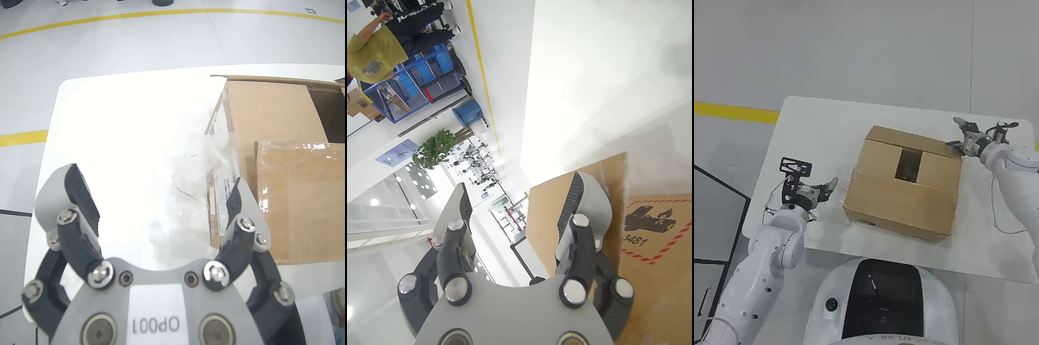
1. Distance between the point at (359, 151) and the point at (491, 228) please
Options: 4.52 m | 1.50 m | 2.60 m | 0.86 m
4.52 m
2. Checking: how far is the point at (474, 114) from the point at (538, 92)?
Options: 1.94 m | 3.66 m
3.66 m
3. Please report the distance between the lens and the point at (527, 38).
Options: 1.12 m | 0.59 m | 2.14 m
1.12 m
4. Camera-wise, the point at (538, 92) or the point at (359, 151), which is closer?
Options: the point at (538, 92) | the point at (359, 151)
the point at (538, 92)
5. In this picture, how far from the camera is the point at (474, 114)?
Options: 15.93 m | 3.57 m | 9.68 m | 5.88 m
3.57 m
